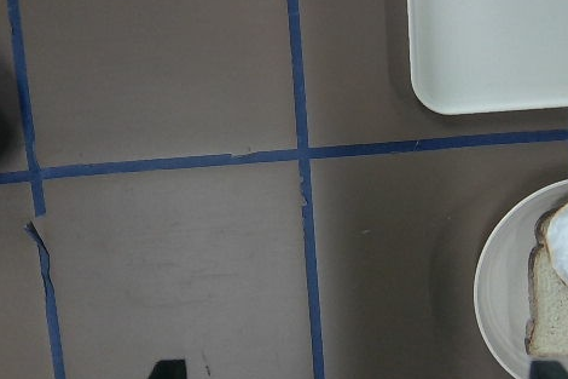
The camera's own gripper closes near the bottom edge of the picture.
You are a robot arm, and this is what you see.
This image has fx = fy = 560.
Q: Measure how far the plate near x=502, y=304 is from the gripper's fingertips.
A: approx. 15.3 in
